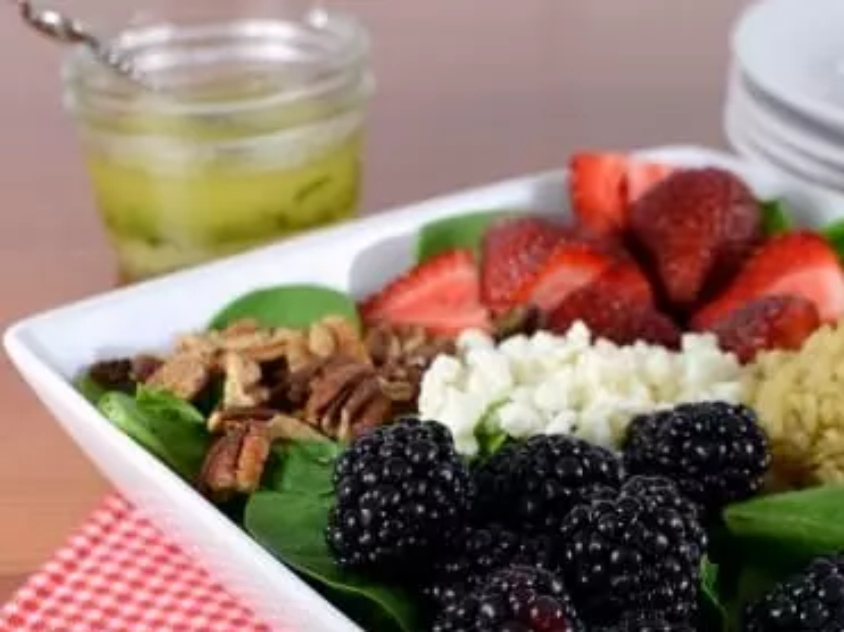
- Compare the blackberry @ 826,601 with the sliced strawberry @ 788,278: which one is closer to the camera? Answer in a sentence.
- That's the blackberry.
